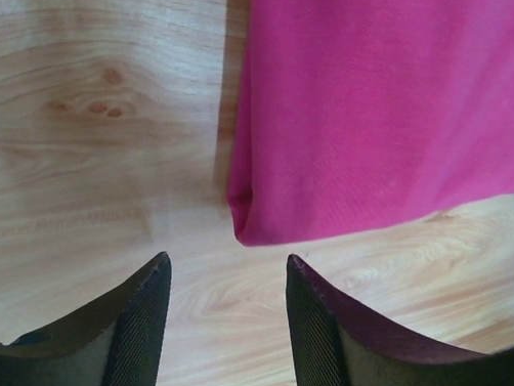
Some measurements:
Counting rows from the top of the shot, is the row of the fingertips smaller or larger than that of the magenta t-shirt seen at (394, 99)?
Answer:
larger
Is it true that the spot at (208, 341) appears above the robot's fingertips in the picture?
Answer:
no
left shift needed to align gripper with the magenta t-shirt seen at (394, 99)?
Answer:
no
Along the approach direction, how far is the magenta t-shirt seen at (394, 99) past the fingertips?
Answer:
4.2 centimeters
